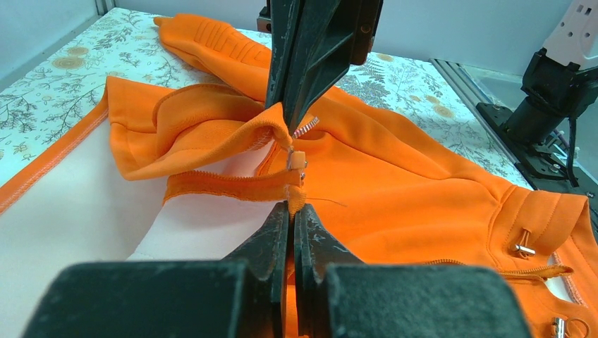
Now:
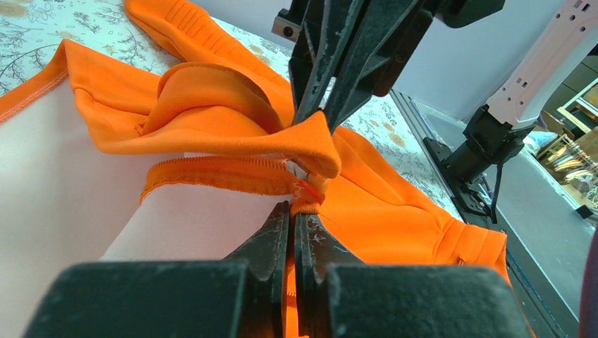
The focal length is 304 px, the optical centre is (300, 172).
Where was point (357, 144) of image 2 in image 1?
[393, 123]
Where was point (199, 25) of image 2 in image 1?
[224, 39]
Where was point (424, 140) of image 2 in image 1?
[478, 106]
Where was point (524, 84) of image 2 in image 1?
[587, 11]
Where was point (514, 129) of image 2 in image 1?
[583, 69]
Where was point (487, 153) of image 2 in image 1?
[552, 105]
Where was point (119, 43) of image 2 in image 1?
[156, 71]
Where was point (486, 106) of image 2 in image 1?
[543, 50]
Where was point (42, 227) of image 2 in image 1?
[98, 235]
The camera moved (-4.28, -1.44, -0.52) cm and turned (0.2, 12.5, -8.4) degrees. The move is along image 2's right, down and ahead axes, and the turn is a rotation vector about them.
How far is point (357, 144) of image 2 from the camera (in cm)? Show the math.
In image 1: (393, 123)
Lens distortion: small
With the camera's turn undone = (393, 123) rotated by (-0.2, -12.5, 8.4) degrees = (330, 135)
Disparity in x = 330 - 357 = -27 px
Pixels from centre = 330 - 300 = 30 px
Depth = (focal length × move right - pixels from centre × move ahead) / disparity = (304 × (-4.28) - 30 × (-0.52)) / (-27) = (-1301.12 - (-15.6)) / (-27) = -1285.52 / (-27) = 47.6 cm
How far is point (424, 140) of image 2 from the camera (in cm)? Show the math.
In image 1: (478, 106)
Lens distortion: small
With the camera's turn undone = (478, 106) rotated by (-0.2, -12.5, 8.4) degrees = (405, 133)
Disparity in x = 405 - 424 = -19 px
Pixels from centre = 405 - 300 = 105 px
Depth = (focal length × move right - pixels from centre × move ahead) / disparity = (304 × (-4.28) - 105 × (-0.52)) / (-19) = (-1301.12 - (-54.6)) / (-19) = -1246.52 / (-19) = 65.6 cm
